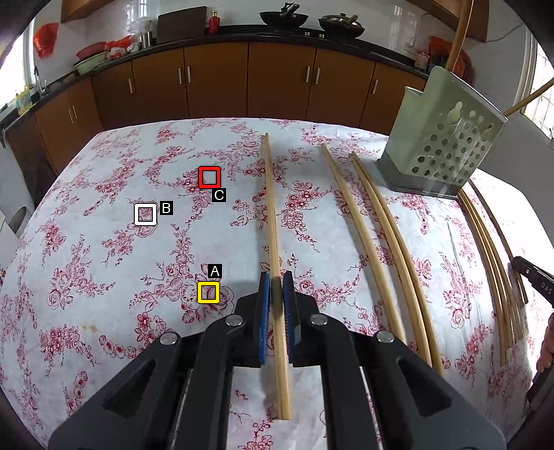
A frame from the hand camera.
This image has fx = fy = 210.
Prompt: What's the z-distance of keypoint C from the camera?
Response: approx. 18.8 cm

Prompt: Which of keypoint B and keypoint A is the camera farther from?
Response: keypoint B

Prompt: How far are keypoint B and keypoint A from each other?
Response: approx. 8.9 cm

